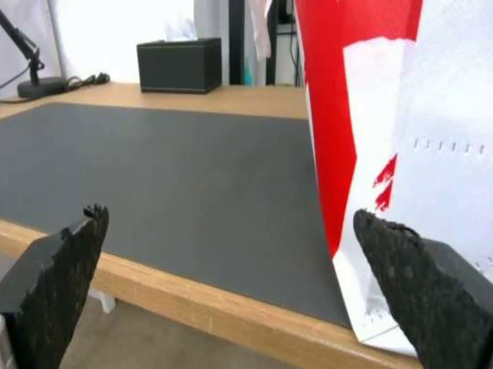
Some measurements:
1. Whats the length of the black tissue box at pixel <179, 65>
about 0.230 metres
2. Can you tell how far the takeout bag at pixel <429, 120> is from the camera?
about 0.163 metres
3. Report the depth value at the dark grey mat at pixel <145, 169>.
about 0.441 metres
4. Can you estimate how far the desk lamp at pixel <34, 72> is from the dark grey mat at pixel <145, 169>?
about 0.687 metres
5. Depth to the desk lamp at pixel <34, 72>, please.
about 0.891 metres
